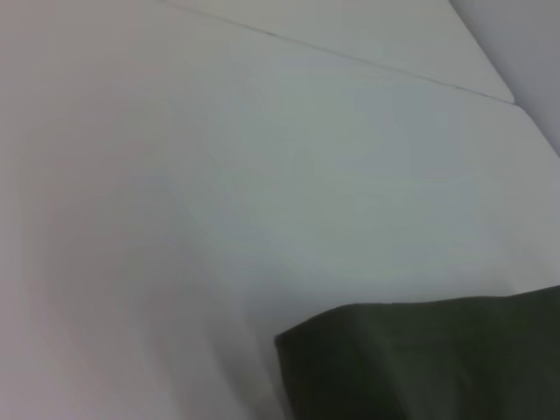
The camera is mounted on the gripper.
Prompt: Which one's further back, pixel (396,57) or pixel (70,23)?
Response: It would be pixel (396,57).

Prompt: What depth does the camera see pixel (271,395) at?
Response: That's 209 mm.

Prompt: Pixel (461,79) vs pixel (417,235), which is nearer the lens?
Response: Pixel (417,235) is the nearer one.

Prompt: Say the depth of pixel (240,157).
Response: Somewhere near 278 mm.

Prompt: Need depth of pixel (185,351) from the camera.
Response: About 196 mm from the camera.

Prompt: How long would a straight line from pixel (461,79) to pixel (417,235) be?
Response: That's roughly 323 mm.

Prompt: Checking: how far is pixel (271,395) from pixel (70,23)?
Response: That's roughly 193 mm.

